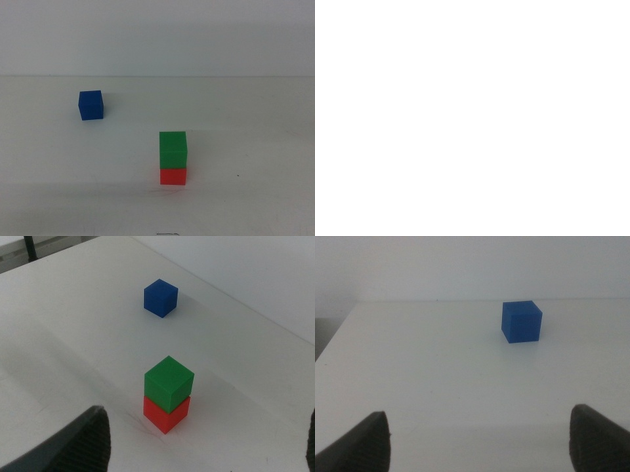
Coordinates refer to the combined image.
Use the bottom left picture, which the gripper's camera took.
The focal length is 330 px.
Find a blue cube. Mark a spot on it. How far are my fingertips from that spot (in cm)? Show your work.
Where the fingertips would meet: pixel (212, 427), depth ~ 11.9 cm
Blue cube: pixel (160, 297), depth ~ 67.1 cm
Forward = object depth - fingertip depth = 67.1 - 11.9 = 55.2 cm
Right of the fingertips ~ -7.5 cm
Down from the fingertips ~ -11.7 cm
Straight-line distance = sqrt(forward**2 + right**2 + down**2) = sqrt(55.2**2 + (-7.5)**2 + (-11.7)**2) = 56.9 cm
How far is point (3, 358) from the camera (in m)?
0.582
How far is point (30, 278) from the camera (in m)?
0.742
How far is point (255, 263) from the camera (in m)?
0.695
